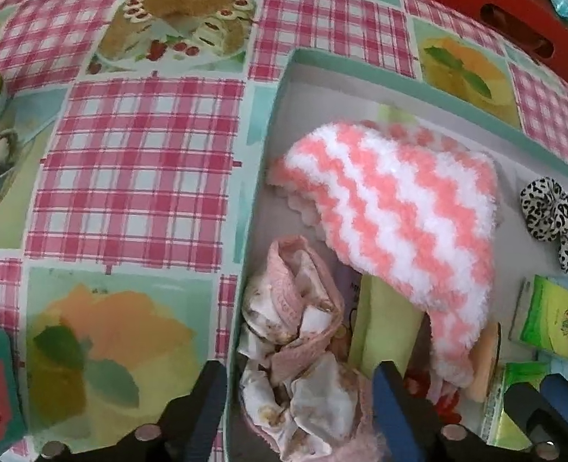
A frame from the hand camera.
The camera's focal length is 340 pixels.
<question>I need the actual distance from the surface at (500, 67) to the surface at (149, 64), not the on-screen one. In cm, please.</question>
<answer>31.3 cm</answer>
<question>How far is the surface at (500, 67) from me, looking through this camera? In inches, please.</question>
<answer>10.1 in</answer>
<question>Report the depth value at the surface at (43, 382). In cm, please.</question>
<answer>13.9 cm</answer>
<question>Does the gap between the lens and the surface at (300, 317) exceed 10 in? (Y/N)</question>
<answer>N</answer>
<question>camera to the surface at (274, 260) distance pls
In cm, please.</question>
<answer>14.2 cm</answer>
